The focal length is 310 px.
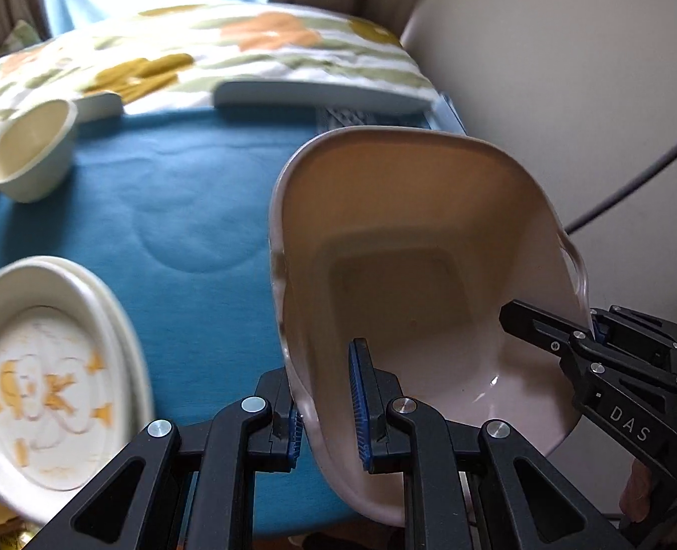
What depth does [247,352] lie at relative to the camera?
0.644 ft

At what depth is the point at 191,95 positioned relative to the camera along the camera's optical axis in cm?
48.3

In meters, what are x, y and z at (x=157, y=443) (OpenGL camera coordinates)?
(-0.044, -0.042, -0.057)

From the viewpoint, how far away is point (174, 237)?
21.4 cm

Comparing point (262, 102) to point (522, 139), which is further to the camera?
point (522, 139)

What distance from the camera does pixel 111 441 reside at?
12.4 cm

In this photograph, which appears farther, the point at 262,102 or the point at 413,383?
the point at 262,102

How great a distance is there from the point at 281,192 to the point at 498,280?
133 mm

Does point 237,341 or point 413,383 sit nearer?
point 413,383

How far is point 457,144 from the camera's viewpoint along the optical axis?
0.128 m

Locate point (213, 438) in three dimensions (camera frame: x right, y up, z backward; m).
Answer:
(-0.030, -0.040, -0.063)

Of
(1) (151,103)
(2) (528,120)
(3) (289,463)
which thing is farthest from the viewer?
(2) (528,120)

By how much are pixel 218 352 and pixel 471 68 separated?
966mm

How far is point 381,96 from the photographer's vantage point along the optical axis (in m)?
0.305

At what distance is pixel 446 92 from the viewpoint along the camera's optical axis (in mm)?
833

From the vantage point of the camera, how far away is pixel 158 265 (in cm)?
20.1

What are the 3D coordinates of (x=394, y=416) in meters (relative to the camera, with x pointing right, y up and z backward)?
(0.015, -0.037, -0.074)

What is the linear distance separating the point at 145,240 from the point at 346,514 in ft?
0.824

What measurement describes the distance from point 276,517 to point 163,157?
1.010 ft

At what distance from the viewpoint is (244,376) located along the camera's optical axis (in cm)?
18.9

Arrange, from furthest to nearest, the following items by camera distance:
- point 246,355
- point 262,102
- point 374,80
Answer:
1. point 374,80
2. point 262,102
3. point 246,355

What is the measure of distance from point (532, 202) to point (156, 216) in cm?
26.2

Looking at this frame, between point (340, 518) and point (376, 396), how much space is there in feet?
0.513
